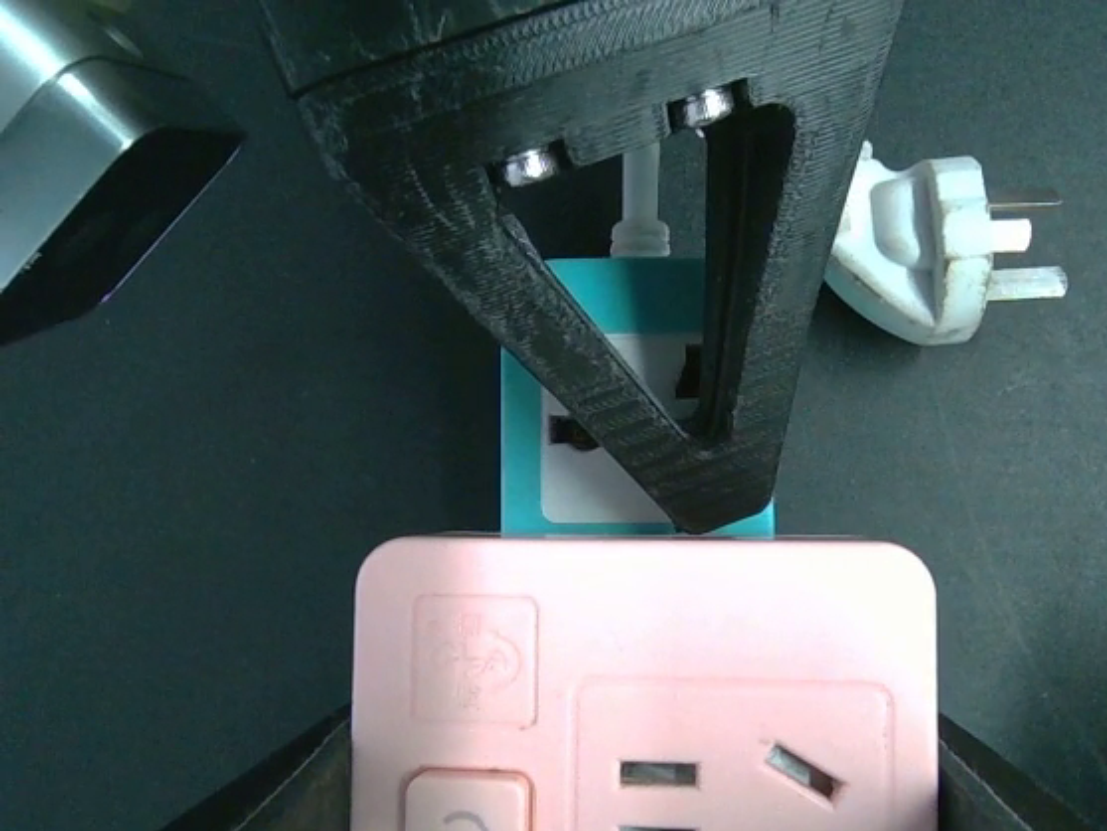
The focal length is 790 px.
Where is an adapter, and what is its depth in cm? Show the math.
Position in the image: (632, 746)
Edges: (352, 745), (935, 745)
Apparent span = 935 - 352 = 583 px
Actual span ≈ 6.0 cm
Depth = focal length × actual span / apparent span = 790 × 6.0 / 583 = 8.1 cm
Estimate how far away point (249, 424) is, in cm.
17.4
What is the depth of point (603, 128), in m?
0.08
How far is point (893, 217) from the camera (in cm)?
14.0
